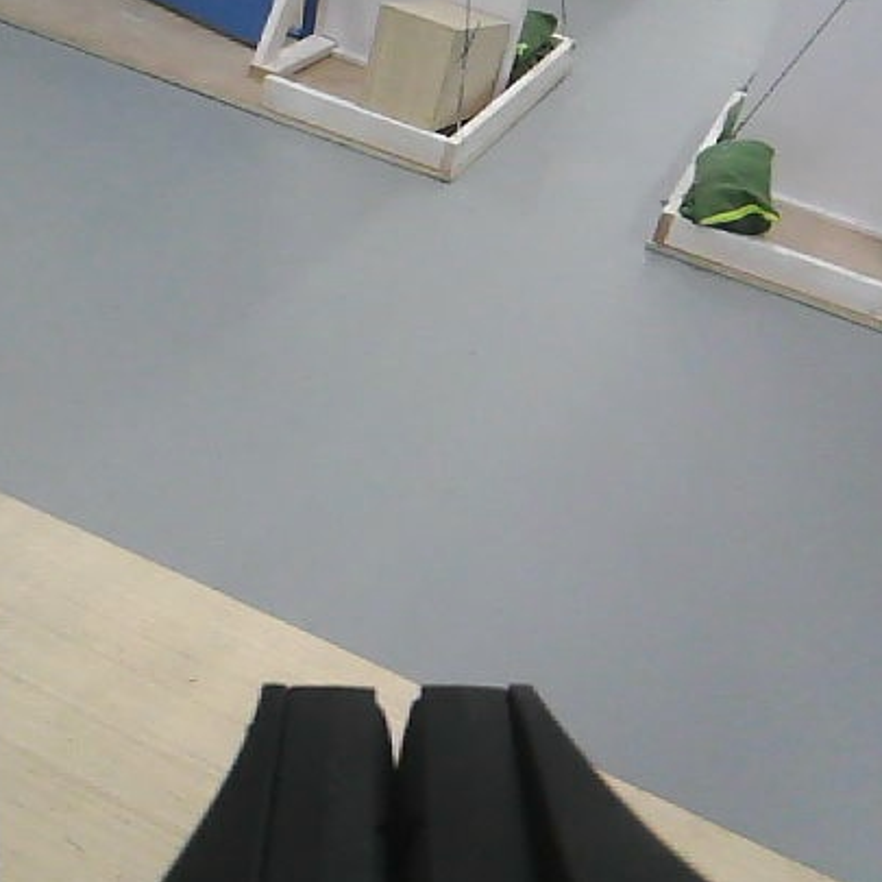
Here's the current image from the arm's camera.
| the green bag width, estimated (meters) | 0.18 |
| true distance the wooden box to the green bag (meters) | 0.74 |
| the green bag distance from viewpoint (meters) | 2.48 |
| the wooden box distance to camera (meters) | 2.56 |
